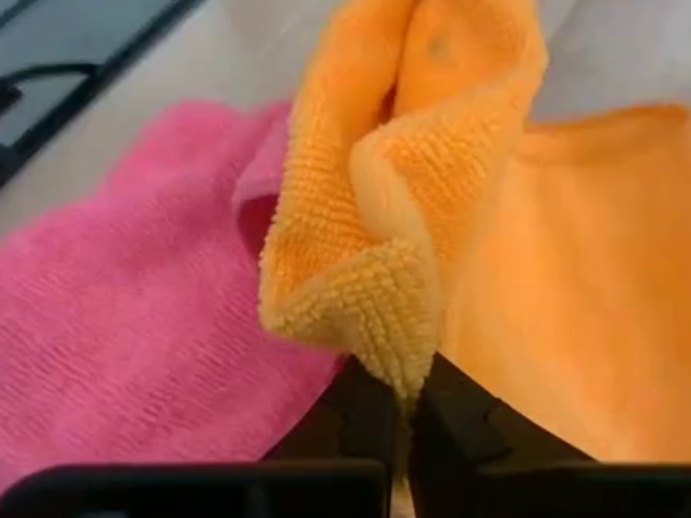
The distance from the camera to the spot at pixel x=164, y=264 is 160 millimetres.
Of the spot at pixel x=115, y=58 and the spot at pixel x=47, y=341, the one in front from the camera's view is the spot at pixel x=47, y=341.
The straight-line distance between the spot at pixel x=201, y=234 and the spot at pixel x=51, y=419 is 67 millimetres.
